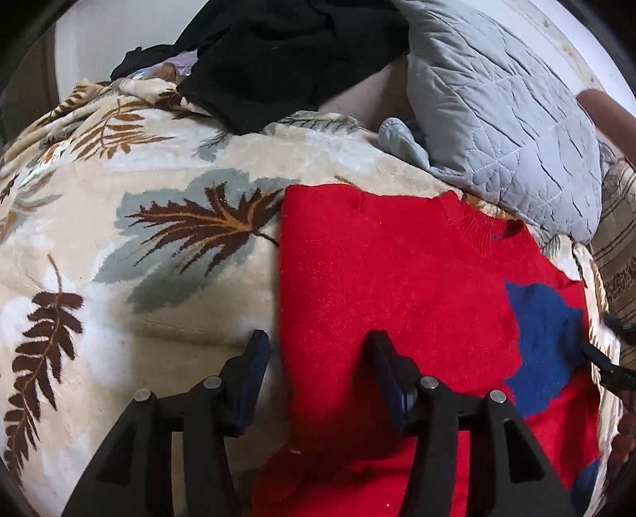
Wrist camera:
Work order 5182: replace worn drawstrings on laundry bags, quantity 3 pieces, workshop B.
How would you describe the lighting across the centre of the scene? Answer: Bright enough to see clearly
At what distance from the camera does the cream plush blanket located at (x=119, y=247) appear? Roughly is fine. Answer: about 4 inches
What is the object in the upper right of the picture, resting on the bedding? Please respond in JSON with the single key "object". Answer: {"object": "quilted grey pillow"}
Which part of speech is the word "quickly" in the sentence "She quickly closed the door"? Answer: An adverb
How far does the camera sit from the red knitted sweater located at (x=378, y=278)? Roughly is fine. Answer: about 5 inches
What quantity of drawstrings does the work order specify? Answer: 3 pieces
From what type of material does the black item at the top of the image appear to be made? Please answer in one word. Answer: Fabric
